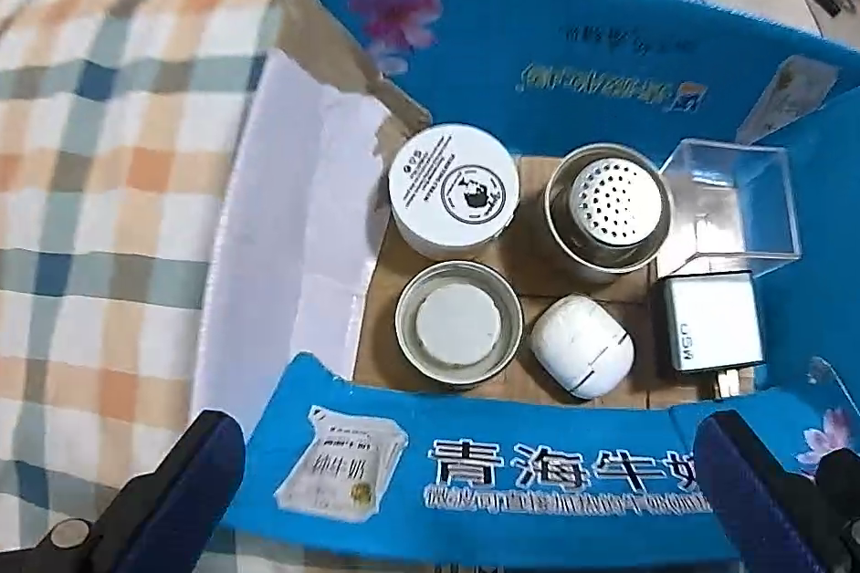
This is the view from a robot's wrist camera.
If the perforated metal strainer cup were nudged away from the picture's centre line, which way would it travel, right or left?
Right.
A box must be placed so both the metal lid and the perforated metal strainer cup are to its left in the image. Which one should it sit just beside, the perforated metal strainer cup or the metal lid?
The perforated metal strainer cup.
